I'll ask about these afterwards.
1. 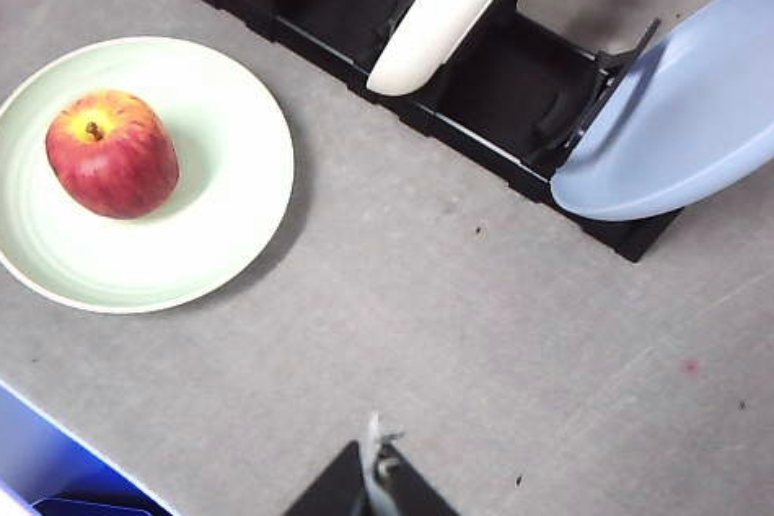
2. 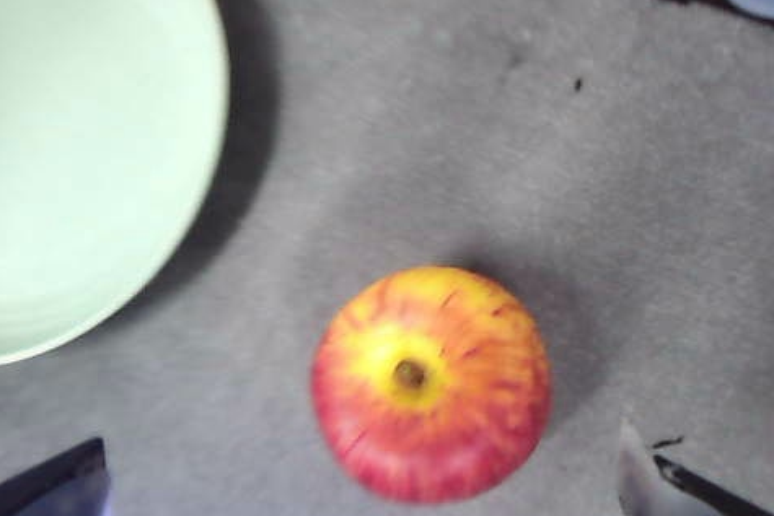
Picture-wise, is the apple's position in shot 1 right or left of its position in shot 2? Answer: left
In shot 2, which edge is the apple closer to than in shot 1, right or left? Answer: right
